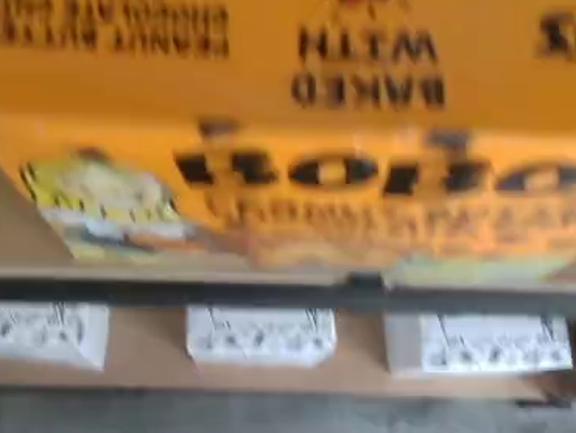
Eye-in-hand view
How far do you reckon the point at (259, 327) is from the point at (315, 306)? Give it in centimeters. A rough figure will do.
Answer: 43 centimeters
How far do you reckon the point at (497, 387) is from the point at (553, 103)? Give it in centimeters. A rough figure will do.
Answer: 82 centimeters
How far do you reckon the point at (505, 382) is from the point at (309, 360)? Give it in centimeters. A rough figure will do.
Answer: 23 centimeters
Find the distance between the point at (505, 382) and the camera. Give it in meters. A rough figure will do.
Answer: 0.96 meters
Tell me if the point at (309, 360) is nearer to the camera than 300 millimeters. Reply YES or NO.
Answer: NO
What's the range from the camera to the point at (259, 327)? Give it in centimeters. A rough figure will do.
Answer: 78 centimeters
